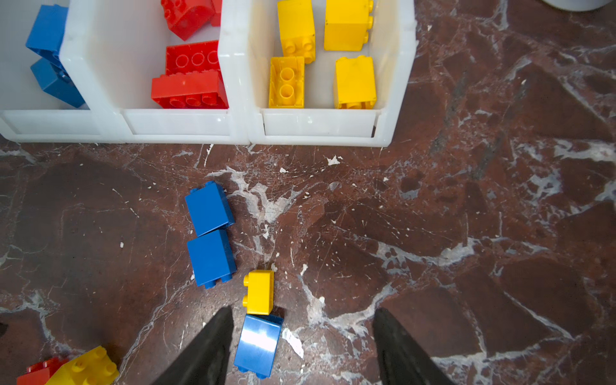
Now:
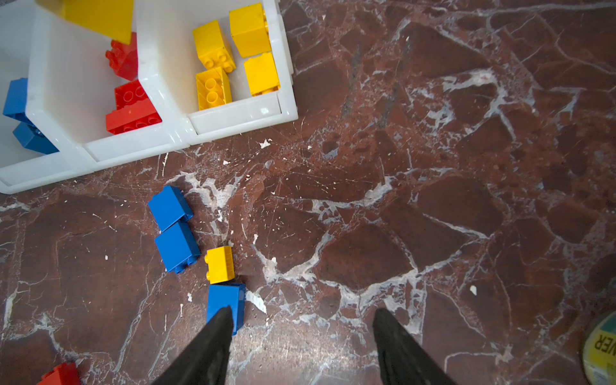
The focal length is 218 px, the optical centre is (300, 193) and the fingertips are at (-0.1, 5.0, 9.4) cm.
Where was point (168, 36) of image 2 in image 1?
[257, 5]
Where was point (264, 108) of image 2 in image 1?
[355, 126]
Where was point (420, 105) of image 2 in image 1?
[524, 164]
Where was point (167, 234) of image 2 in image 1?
[205, 241]
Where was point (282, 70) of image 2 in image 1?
[399, 90]
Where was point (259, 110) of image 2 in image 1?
[348, 127]
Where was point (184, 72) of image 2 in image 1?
[262, 54]
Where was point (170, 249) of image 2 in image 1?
[207, 260]
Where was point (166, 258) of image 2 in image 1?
[200, 269]
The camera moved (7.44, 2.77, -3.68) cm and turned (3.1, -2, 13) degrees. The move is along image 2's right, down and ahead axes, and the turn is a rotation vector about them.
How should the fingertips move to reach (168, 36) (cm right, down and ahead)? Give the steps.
In image 1: (257, 5)
Lens distortion: small
Without the rotation = (257, 5) rotated by (-3.1, 2, -13) degrees = (229, 39)
Disparity in x = 229 − 168 = 61 px
Pixels from centre = 229 − 300 = -71 px
Depth = (focal length × move right − pixels from centre × move ahead) ÷ disparity = (218 × 7.44 − (-71) × (-3.68)) ÷ 61 = (1621.92 − 261.28) ÷ 61 = 1360.64 ÷ 61 = 22.3 cm
Right of the camera ≈ -13.5 cm
Down from the camera ≈ -15.2 cm
From the fingertips = (right, down, depth) − fingertips = (-13.5, -15.2, 22.3) − (-0.1, 5.0, 9.4) = (-13.4, -20.2, 12.9) cm
If I closed now, would that point be between the fingertips? no
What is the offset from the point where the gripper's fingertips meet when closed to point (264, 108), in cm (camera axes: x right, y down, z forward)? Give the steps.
In image 1: (355, 126)
Lens distortion: small
Without the rotation = (355, 126) rotated by (-3.1, 2, -13) degrees = (347, 127)
Disparity in x = 347 − 264 = 83 px
Pixels from centre = 347 − 300 = 47 px
Depth = (focal length × move right − pixels from centre × move ahead) ÷ disparity = (218 × 7.44 − 47 × (-3.68)) ÷ 83 = (1621.92 − (-172.96)) ÷ 83 = 1794.88 ÷ 83 = 21.6 cm
Right of the camera ≈ -3.6 cm
Down from the camera ≈ -7.9 cm
From the fingertips = (right, down, depth) − fingertips = (-3.6, -7.9, 21.6) − (-0.1, 5.0, 9.4) = (-3.5, -12.9, 12.2) cm
If I closed now, would that point be between the fingertips? no
